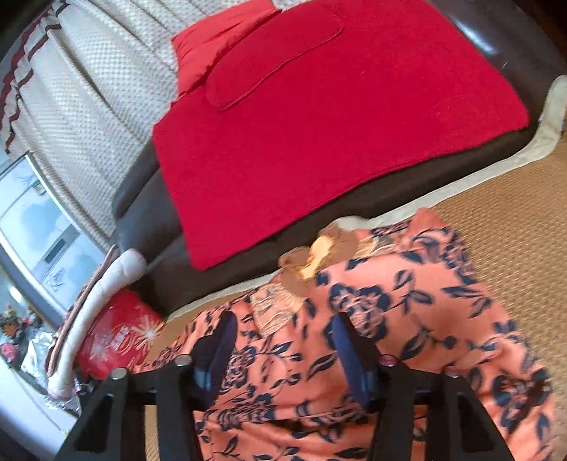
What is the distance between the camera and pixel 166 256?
59.5cm

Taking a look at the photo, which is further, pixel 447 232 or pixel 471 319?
pixel 447 232

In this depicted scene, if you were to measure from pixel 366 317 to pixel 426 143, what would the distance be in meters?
0.32

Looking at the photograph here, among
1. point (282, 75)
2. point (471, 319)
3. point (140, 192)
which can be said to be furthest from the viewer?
point (140, 192)

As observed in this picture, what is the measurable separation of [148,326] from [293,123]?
26.02 inches

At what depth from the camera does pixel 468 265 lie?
0.16m

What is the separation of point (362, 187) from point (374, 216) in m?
0.06

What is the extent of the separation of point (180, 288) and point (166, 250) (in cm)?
11.9

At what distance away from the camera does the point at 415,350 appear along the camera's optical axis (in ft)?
0.46

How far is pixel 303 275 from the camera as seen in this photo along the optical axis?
318mm

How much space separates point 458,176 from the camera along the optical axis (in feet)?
1.01

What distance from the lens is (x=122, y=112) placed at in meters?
0.71

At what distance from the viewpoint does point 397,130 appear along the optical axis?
1.100ft

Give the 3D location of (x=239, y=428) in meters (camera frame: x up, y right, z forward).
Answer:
(-0.217, -0.049, 0.178)

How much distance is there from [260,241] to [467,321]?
0.40m

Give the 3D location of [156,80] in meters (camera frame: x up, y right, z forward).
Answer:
(0.612, -0.495, 0.662)

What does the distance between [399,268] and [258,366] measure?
19.8cm

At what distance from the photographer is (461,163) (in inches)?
11.77

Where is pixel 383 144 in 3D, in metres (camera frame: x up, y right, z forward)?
(0.152, 0.172, 0.351)

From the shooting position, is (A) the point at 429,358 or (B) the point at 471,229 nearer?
(A) the point at 429,358

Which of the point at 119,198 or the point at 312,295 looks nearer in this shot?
the point at 312,295

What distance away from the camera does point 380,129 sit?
34.7cm

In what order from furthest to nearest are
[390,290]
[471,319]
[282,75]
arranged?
[282,75] → [390,290] → [471,319]
